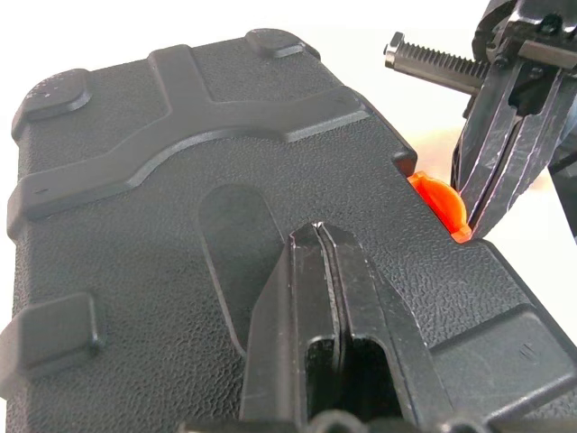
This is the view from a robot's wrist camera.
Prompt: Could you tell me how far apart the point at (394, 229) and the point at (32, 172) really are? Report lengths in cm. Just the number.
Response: 11.4

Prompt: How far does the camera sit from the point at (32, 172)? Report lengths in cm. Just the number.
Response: 11.3

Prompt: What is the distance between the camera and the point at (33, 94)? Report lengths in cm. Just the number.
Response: 13.5

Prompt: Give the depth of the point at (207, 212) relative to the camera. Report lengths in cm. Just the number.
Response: 10.3

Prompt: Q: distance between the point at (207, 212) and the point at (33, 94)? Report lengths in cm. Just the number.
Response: 9.4

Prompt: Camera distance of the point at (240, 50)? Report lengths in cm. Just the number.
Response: 15.0

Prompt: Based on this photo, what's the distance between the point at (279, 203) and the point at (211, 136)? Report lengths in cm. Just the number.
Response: 3.6

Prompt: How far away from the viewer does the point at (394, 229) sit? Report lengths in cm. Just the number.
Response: 10.1

